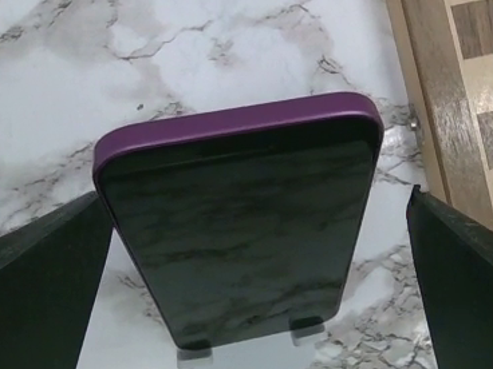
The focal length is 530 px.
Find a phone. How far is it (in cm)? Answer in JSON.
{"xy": [237, 206], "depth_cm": 14.1}
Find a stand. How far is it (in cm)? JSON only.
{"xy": [245, 361], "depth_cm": 28.2}
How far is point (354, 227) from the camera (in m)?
0.167
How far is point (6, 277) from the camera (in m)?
0.093
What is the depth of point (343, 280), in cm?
20.0
